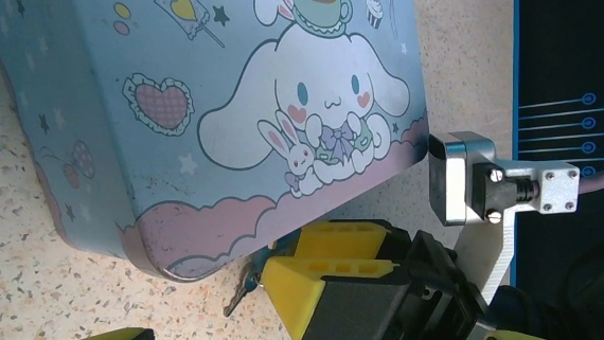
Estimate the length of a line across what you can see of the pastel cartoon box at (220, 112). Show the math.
Physical size ≈ 17.8 cm
Edges: (19, 112), (425, 112)
Apparent size = 425 − 19 = 406 px
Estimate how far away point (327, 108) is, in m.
0.16
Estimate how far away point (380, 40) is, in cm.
18.6
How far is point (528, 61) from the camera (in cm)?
67.2
